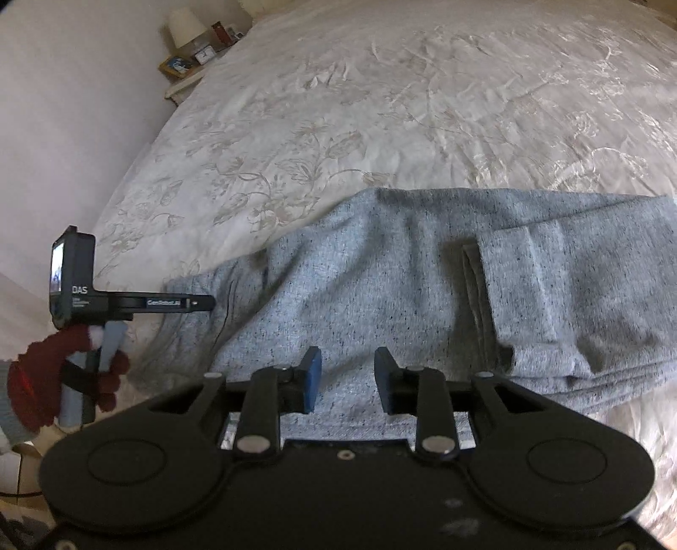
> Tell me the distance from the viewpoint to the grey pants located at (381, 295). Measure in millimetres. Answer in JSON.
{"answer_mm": 271}
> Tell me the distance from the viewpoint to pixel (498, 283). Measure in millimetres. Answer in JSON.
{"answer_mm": 225}
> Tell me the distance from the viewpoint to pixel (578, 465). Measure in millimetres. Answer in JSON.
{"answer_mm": 39}
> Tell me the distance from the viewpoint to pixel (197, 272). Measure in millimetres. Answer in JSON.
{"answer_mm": 377}
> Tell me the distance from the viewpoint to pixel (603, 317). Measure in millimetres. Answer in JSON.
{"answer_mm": 186}
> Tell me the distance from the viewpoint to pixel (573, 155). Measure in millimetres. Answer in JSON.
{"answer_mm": 267}
